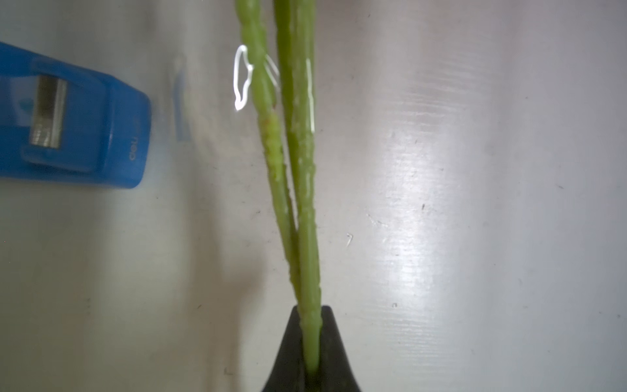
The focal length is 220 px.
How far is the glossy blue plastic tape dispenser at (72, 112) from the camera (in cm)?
8.9
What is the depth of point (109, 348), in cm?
12.6
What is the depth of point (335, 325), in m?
0.081
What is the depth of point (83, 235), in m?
0.124
